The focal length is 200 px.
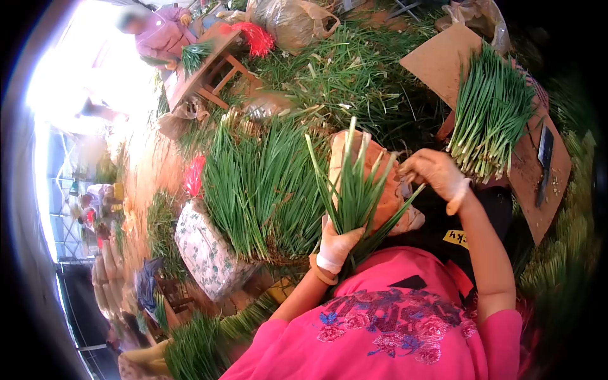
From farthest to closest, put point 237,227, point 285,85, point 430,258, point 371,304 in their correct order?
point 285,85
point 237,227
point 430,258
point 371,304

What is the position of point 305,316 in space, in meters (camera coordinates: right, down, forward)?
(-0.008, 0.172, 0.225)

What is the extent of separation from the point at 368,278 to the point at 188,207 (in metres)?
0.941

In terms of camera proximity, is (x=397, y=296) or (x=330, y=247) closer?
(x=397, y=296)

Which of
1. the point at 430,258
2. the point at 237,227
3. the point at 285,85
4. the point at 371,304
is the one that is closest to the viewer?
the point at 371,304

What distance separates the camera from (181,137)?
4.377 feet

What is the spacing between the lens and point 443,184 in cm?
24.6

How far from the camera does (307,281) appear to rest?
13.80 inches

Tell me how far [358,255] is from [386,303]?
0.543ft

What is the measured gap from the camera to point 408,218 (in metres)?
0.435

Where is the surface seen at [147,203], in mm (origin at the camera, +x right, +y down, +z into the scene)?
(-1720, 134, 1513)

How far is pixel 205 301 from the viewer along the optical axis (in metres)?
1.134

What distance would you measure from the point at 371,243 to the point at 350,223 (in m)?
0.086

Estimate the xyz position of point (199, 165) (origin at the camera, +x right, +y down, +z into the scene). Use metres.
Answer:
(-0.746, -0.169, 1.141)

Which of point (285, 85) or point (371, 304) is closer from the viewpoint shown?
point (371, 304)

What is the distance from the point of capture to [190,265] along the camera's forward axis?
832 mm

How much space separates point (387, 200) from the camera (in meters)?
0.430

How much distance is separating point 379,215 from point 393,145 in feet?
1.430

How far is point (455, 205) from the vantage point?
23.2 centimetres

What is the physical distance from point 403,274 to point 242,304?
3.585 feet

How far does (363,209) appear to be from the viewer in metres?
0.349

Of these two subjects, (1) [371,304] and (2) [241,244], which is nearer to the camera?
(1) [371,304]

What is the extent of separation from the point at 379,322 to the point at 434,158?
254mm
